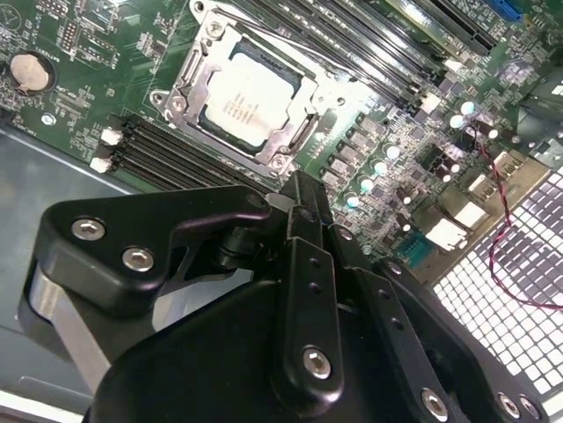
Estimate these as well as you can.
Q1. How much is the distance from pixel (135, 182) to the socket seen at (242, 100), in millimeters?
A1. My estimate is 94 mm.

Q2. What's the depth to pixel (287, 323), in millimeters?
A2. Somewhere near 69 mm.

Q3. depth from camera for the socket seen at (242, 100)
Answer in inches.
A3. It's roughly 8 in from the lens.

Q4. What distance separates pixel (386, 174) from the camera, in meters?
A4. It's 0.24 m away.

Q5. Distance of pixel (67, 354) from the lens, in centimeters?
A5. Pixel (67, 354) sits about 8 cm away.

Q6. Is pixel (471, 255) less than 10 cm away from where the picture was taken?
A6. No.

